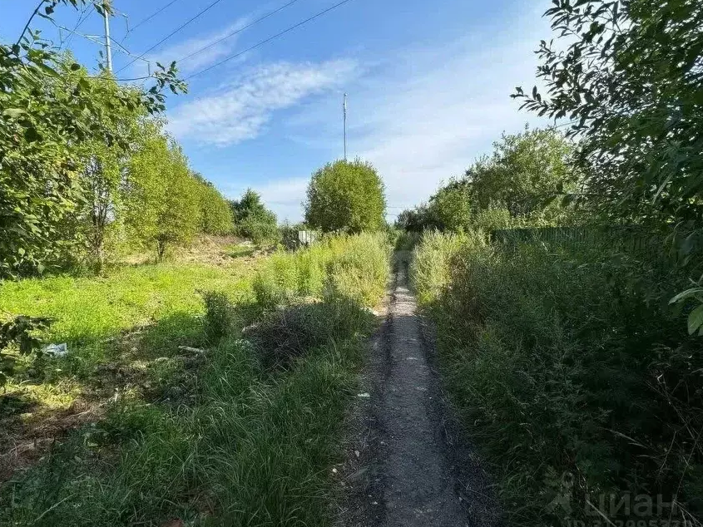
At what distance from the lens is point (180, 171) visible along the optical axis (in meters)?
16.1

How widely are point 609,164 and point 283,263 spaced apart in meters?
6.91

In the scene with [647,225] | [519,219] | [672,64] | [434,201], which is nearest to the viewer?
[672,64]

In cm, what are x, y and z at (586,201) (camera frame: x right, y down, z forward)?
(153, -40, 232)

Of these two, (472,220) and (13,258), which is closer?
(13,258)

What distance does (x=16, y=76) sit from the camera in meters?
1.86

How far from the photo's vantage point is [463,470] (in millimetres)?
2617

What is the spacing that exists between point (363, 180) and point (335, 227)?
3.49m

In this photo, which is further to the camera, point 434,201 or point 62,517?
point 434,201

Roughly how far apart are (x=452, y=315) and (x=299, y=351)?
234 centimetres

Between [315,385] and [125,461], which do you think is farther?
[315,385]

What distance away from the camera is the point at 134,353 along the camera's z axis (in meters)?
5.10

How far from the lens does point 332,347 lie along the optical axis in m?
4.47

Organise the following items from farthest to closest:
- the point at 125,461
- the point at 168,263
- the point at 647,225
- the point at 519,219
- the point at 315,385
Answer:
1. the point at 168,263
2. the point at 519,219
3. the point at 315,385
4. the point at 125,461
5. the point at 647,225

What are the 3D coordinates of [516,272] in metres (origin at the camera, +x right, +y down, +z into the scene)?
(1.93, 0.11, 4.15)

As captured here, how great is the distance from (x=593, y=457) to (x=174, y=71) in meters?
3.29

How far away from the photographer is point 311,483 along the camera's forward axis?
2345 mm

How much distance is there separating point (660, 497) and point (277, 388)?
9.26 ft

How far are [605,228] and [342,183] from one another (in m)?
18.7

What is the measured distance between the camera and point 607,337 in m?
2.01

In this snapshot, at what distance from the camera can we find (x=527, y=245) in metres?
4.98

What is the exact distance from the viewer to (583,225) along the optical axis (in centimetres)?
220

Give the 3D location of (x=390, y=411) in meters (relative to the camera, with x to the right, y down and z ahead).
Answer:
(0.39, 1.47, 3.48)
